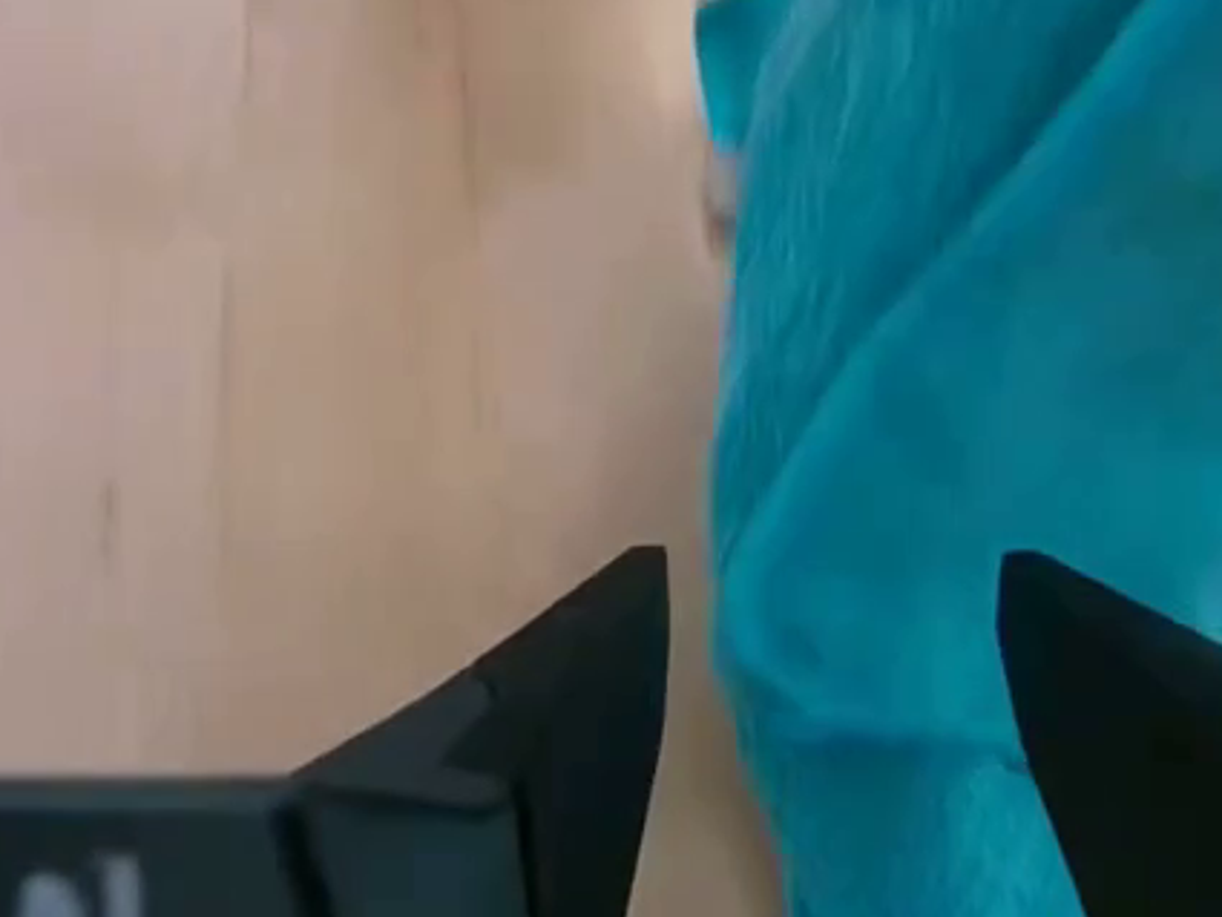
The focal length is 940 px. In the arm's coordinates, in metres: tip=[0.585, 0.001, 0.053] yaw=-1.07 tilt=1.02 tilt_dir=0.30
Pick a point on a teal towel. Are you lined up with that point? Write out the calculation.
Teal towel: at (1117, 145)
Spot straight below the gripper: (689, 758)
Gap right in the image: about 0.021 m
Gap up in the image: about 0.042 m
Image right, in the arm's axes = (cos(yaw), sin(yaw)) = (cos(-1.07), sin(-1.07)) = (0.480, -0.877)
Image up, in the arm's axes = (-sin(yaw), cos(yaw)) = (0.877, 0.480)
Move = gap right * image right + gap up * image up = 0.021 * (0.480, -0.877) + 0.042 * (0.877, 0.480) = (0.047, 0.002) m
Goal = tip + move = (0.585, 0.001) + (0.047, 0.002) = (0.632, 0.003) m
Distance to move = sqrt(0.047^2 + 0.002^2) = 0.047 m
Lined up (within 0.02 m)? 0.047 >= 0.02, so no
